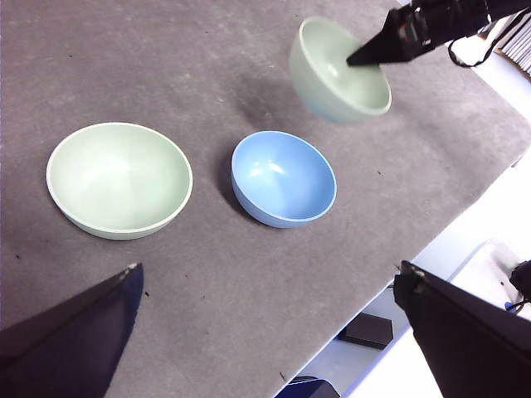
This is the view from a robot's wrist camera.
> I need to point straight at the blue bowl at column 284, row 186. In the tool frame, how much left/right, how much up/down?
right: 0.7in, down: 3.6in
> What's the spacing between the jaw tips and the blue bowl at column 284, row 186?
15.1in
